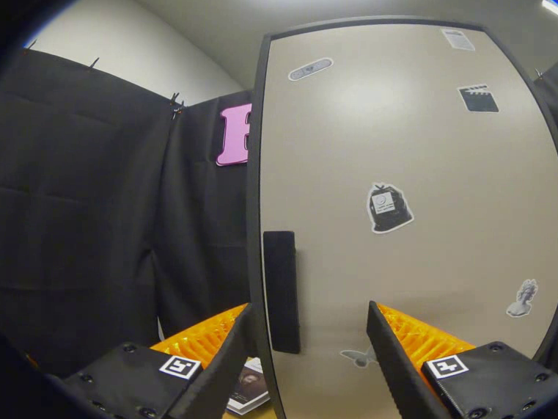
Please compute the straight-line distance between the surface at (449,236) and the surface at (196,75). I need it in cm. 264.6 cm.
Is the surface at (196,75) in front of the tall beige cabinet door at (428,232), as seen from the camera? No.
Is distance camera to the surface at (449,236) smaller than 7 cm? No.
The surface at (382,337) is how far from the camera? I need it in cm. 10.5 cm.
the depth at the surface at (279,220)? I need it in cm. 23.0 cm.
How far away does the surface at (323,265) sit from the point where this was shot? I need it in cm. 21.0 cm.
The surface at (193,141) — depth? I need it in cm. 93.5 cm.
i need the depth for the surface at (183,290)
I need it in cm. 92.6 cm.
